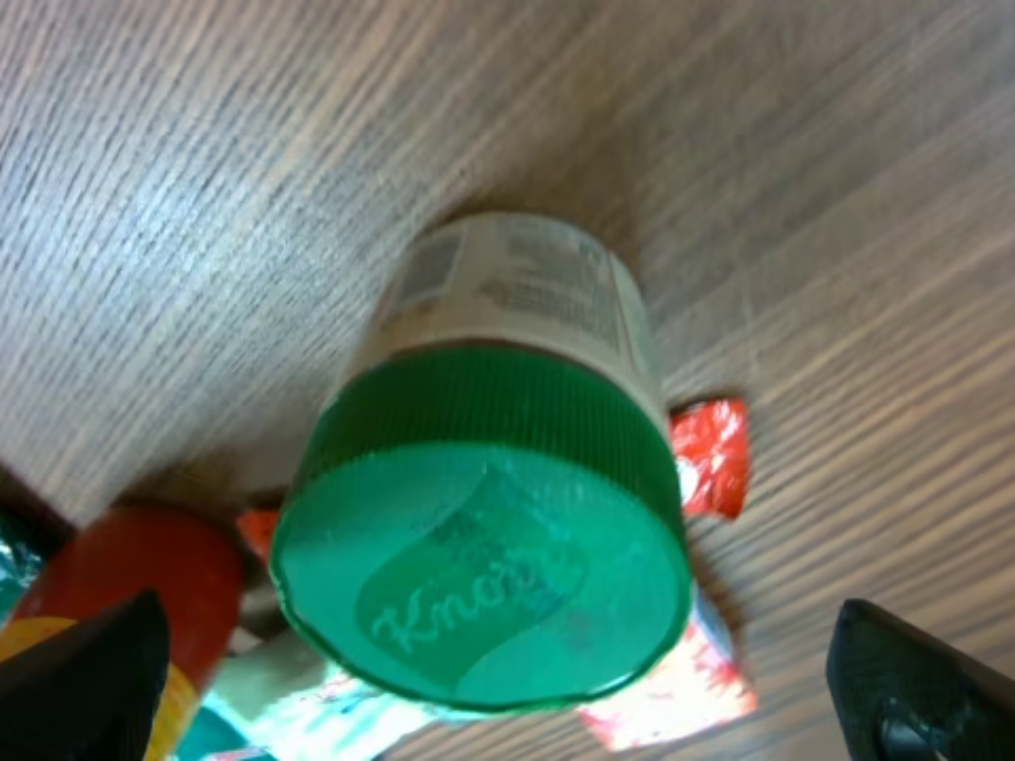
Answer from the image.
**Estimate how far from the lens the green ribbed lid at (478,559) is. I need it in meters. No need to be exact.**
About 0.10 meters.

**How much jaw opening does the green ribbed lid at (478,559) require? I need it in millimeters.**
About 59 millimeters.

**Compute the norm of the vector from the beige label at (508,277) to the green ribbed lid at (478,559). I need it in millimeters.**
About 49 millimeters.

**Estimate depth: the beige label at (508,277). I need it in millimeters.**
About 122 millimeters.

